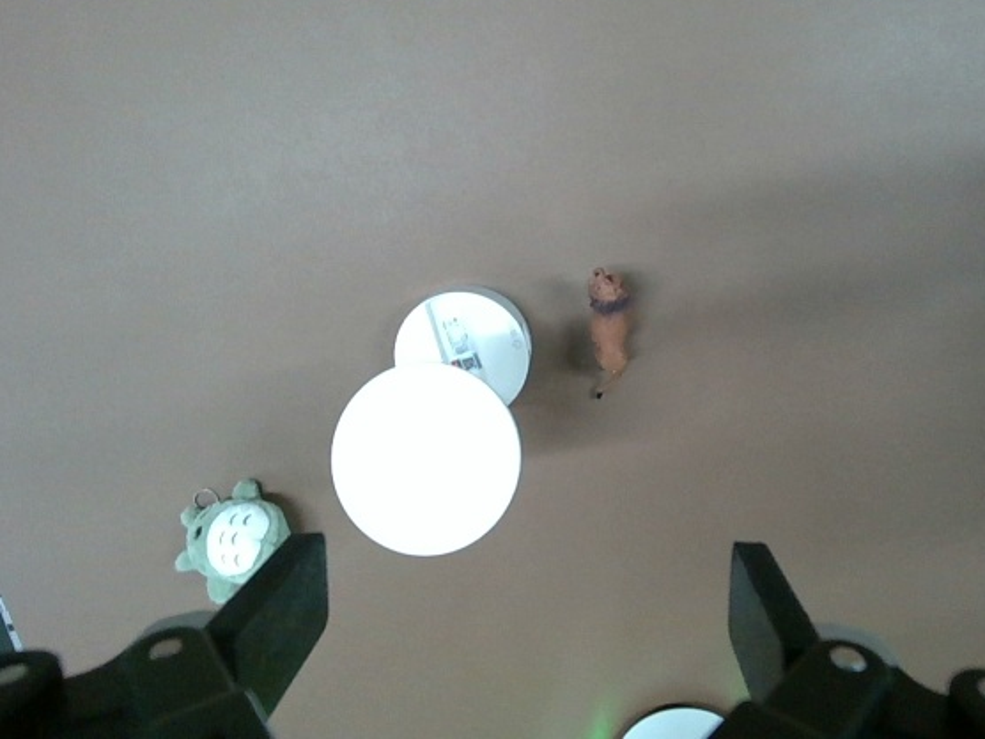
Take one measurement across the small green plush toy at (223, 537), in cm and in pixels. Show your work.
Real span: about 9.3 cm
Edges: (190, 571), (263, 499)
Apparent span = sqrt((263 - 190)^2 + (571 - 499)^2) = 103 px
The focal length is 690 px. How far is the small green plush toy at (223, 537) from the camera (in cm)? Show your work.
Depth = focal length * real span / apparent span = 690 * 9.3 / 103 = 62.3 cm
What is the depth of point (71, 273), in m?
0.616
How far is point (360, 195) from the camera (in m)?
0.600
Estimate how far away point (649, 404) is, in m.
0.643
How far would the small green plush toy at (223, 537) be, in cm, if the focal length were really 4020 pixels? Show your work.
Depth = focal length * real span / apparent span = 4020 * 9.3 / 103 = 363.0 cm
